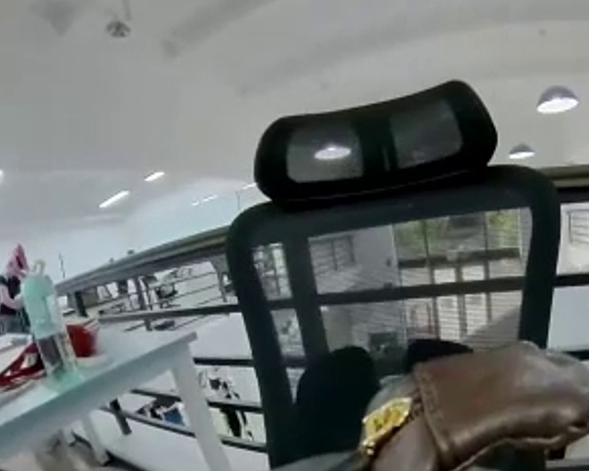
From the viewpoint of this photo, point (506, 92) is 374cm away.
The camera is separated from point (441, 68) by 386cm.
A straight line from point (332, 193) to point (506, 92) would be 487cm long.
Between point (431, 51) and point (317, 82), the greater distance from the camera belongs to point (317, 82).
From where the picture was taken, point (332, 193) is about 48cm away.
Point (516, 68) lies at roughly 341cm from the camera.
